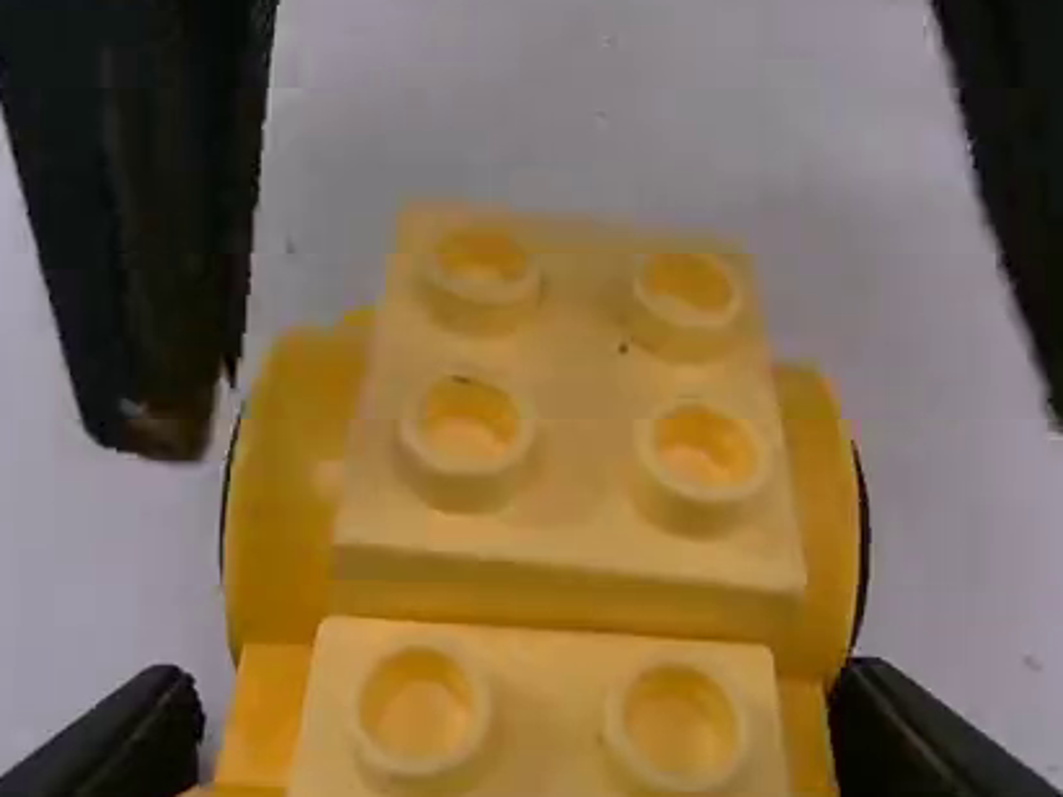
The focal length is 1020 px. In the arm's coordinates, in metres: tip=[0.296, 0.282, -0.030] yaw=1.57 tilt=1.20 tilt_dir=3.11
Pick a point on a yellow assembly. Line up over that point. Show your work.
Yellow assembly: pixel (567, 415)
Where the gripper would land: (520, 720)
Gap right in the image ≈ 0.002 m
Gap up in the image ≈ 0.008 m
Image right, in the arm's axes = (cos(yaw), sin(yaw)) = (cos(1.57), sin(1.57)) = (0.001, 1.000)
Image up, in the arm's axes = (-sin(yaw), cos(yaw)) = (-1.000, 0.001)
Move = gap right × image right + gap up × image up = 0.002 × (0.001, 1.000) + 0.008 × (-1.000, 0.001) = (-0.008, 0.002) m
New position = tip + move = (0.296, 0.282) + (-0.008, 0.002) = (0.288, 0.284) m
Length of the move = √((-0.008)² + 0.002²) = 0.008 m
Lined up before moving (within 0.02 m)? 0.008 < 0.02, so yes
